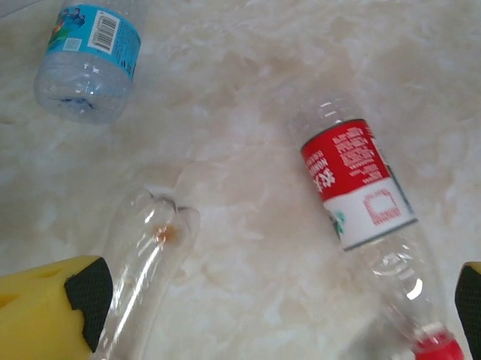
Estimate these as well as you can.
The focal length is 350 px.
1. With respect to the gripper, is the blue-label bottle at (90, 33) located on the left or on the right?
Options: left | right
left
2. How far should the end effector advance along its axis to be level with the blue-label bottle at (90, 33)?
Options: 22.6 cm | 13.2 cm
22.6 cm
